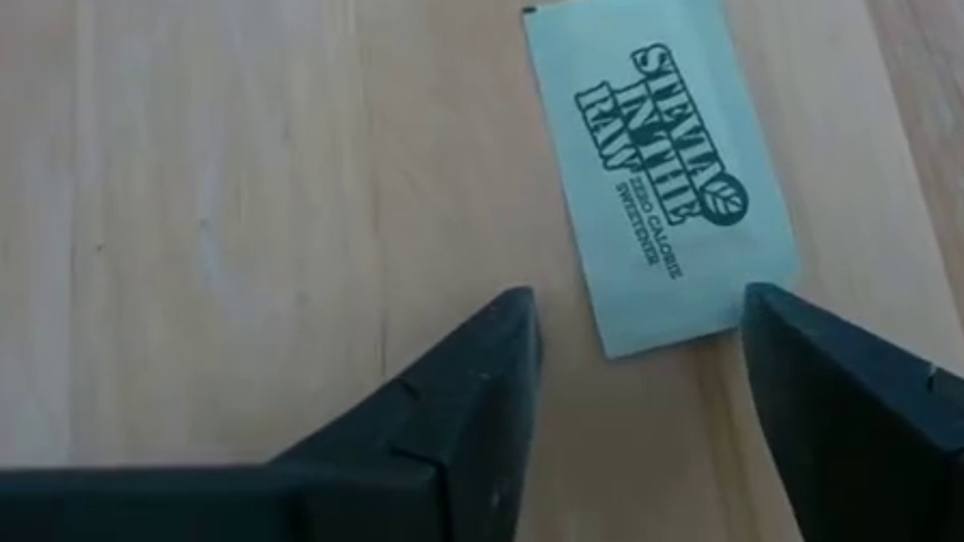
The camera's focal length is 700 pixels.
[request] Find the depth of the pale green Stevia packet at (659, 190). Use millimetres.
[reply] About 114 mm.
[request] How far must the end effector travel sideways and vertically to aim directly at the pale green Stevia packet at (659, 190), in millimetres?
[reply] Move 5 mm right and 16 mm up.
